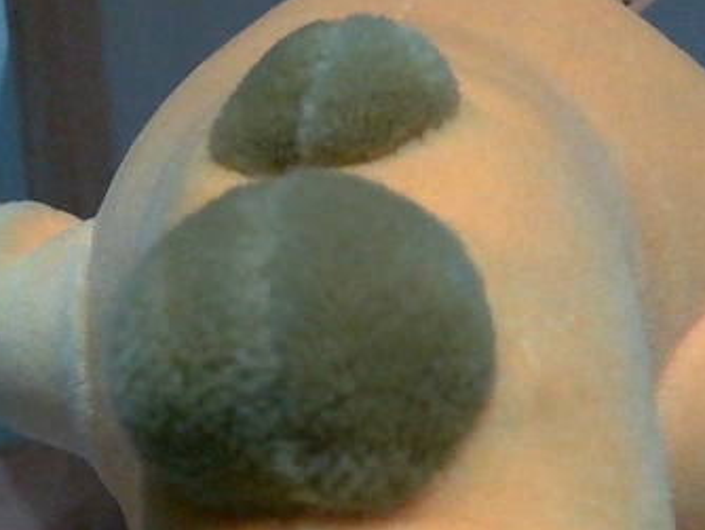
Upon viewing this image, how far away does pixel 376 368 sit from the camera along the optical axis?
2.42 inches

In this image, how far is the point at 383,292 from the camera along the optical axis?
0.208 ft

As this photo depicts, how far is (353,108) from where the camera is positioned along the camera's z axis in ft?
0.246

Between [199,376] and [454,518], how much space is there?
22 mm

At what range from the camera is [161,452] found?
6.2cm

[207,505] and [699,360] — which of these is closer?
[207,505]

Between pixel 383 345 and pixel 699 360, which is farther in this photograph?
pixel 699 360

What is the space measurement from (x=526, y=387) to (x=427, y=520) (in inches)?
0.58

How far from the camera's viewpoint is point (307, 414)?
0.060 metres

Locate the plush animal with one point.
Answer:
[473,444]

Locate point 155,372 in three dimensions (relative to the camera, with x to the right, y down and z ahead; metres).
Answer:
(-0.015, 0.008, 0.061)

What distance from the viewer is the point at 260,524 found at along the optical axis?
6.2 cm

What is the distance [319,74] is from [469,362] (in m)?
0.029

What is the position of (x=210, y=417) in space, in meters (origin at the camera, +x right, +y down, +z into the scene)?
(-0.010, 0.011, 0.060)

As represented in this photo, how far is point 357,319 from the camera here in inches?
2.43

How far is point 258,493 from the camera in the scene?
0.202ft
